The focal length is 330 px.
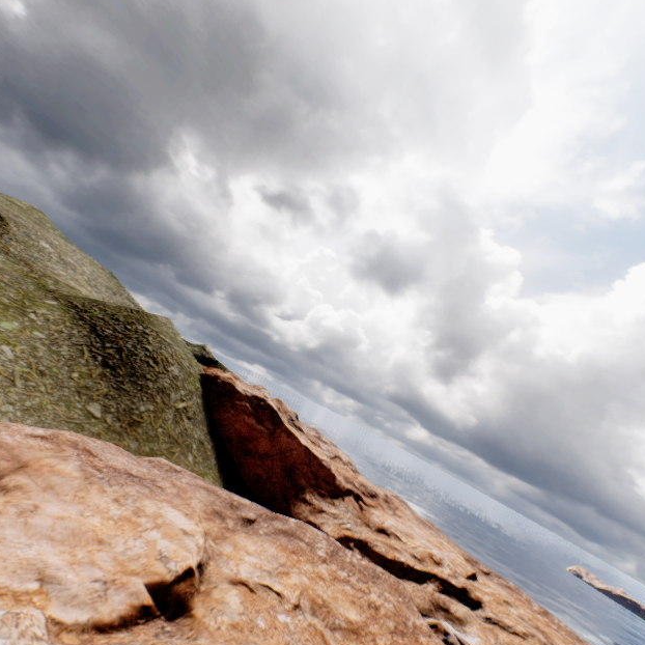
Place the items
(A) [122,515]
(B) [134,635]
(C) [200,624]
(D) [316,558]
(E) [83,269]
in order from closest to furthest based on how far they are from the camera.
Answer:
(B) [134,635]
(C) [200,624]
(A) [122,515]
(D) [316,558]
(E) [83,269]

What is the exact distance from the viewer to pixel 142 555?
16570 mm

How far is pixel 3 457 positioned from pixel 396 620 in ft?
86.9

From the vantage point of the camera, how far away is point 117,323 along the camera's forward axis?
1484 inches

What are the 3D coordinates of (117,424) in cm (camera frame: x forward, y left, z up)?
(2838, 1737, -869)

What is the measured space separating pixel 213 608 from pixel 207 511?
7.60 m

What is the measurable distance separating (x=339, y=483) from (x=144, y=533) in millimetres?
31873

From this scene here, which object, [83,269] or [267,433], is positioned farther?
[83,269]

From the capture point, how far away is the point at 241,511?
87.9 ft

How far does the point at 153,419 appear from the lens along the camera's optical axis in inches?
1240

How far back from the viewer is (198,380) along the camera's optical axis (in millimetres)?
42492

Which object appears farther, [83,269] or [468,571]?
[83,269]

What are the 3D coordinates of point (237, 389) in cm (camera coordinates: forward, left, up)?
(4393, 1115, -886)

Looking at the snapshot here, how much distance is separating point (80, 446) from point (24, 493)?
4.80m

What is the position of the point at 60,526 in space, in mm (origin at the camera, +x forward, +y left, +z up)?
(15868, 12367, -9639)

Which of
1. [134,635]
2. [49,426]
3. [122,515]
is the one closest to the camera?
[134,635]

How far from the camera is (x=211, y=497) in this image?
2604 centimetres

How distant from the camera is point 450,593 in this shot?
118 ft

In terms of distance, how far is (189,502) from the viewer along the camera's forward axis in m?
23.4

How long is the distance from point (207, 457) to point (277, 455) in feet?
29.0

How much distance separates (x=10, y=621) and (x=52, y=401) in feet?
60.4

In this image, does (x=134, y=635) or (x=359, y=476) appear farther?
(x=359, y=476)

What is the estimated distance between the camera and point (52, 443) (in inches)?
803
